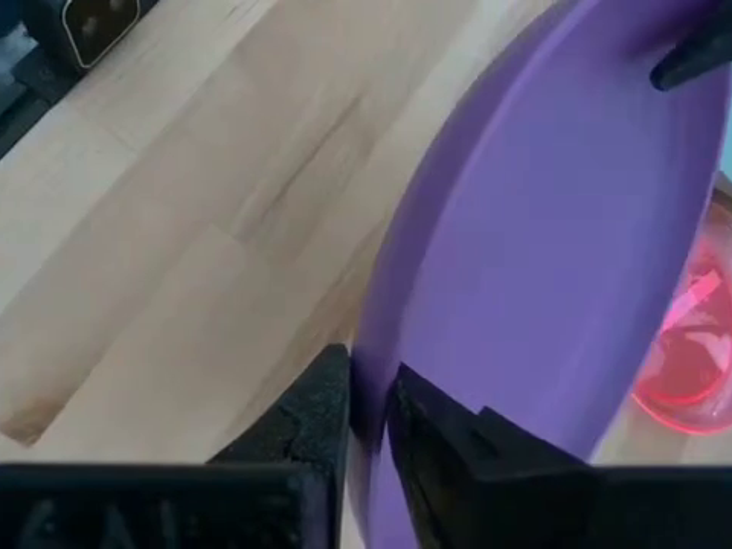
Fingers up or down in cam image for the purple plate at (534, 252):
Up
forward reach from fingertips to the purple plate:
41 mm
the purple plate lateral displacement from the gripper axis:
Right: 53 mm
